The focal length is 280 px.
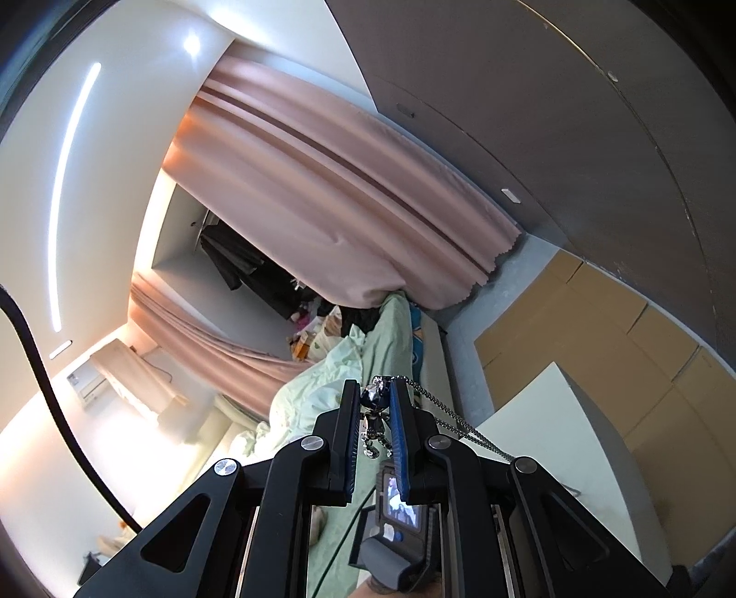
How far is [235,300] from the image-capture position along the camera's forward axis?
2541 millimetres

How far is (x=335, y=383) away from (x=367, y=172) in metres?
1.118

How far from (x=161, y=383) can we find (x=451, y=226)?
8.874 ft

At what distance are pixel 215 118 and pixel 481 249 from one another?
6.464 ft

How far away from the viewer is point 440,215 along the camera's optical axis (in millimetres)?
1510

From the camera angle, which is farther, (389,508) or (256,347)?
(256,347)

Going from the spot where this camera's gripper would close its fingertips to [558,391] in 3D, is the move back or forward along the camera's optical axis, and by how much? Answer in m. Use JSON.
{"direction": "forward", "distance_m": 0.175}

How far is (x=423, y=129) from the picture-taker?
113.8 centimetres

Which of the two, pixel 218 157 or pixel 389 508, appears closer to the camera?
pixel 389 508

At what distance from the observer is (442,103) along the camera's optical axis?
68.9cm

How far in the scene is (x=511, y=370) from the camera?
104.5cm

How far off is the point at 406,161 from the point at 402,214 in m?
0.310

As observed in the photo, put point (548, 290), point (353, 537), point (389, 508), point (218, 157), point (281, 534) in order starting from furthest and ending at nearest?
point (218, 157)
point (548, 290)
point (353, 537)
point (389, 508)
point (281, 534)

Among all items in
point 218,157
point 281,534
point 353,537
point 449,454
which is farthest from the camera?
point 218,157

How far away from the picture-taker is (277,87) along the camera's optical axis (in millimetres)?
1241

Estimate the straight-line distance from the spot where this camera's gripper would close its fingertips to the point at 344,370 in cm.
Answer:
119.0

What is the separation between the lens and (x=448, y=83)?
1.729ft

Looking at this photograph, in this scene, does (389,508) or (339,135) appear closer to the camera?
(389,508)

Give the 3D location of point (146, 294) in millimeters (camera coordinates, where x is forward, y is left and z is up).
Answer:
(2076, 2153, 219)

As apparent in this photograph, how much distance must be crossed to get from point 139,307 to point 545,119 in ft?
10.415

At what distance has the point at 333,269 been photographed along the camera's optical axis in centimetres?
165.3

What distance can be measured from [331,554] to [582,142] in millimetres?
976

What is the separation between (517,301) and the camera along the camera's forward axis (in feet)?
4.223

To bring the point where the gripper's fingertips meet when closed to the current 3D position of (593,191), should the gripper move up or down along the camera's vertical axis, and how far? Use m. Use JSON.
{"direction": "up", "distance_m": 0.327}

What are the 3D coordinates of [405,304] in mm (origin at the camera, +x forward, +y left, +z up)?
(1604, -191, 72)

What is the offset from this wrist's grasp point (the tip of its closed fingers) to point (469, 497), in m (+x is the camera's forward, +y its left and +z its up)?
(-0.075, -0.022, -0.006)

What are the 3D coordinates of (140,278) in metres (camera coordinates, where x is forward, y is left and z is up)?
(2.055, 2.250, 0.375)
